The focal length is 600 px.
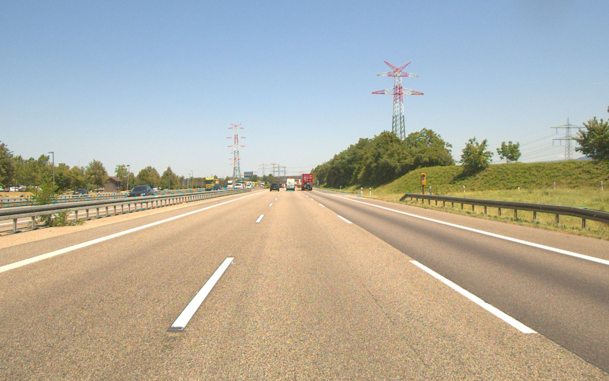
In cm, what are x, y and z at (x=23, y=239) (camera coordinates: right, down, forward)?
(-743, 124, 1584)

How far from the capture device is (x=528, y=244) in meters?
15.3

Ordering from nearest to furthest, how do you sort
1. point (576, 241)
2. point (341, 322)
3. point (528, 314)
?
1. point (341, 322)
2. point (528, 314)
3. point (576, 241)

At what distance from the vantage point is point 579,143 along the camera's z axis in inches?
2826

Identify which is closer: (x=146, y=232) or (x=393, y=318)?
(x=393, y=318)

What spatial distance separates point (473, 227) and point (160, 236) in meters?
11.1

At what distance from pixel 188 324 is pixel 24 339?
5.31 feet

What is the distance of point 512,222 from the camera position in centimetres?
2407

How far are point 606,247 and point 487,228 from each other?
20.7 feet

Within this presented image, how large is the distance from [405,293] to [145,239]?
31.3 feet

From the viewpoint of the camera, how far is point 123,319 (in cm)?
672

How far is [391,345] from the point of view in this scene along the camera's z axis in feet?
18.8

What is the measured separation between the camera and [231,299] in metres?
8.00

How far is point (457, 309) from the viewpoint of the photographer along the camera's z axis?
7.41 m

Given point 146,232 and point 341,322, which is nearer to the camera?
point 341,322

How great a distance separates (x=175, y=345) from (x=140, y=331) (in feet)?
2.35

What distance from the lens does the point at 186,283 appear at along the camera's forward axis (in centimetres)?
919

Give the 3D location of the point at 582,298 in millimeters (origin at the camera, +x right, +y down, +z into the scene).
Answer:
(3734, 1386, 8063)

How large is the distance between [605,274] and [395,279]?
144 inches

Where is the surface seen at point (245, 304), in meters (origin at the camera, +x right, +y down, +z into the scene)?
(-0.75, 1.38, 7.62)

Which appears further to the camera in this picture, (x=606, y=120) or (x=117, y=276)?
(x=606, y=120)

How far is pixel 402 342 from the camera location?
19.3 feet

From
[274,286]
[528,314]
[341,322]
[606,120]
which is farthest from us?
[606,120]
